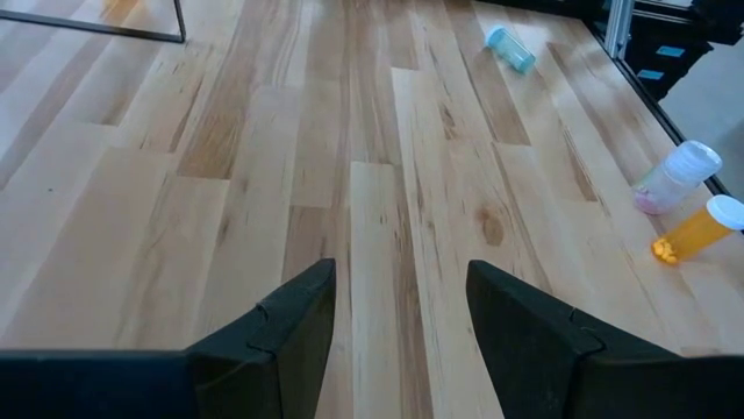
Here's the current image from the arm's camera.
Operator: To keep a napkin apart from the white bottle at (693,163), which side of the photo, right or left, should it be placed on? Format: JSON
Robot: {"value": "left"}
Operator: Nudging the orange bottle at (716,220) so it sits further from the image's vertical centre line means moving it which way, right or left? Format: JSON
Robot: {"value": "right"}
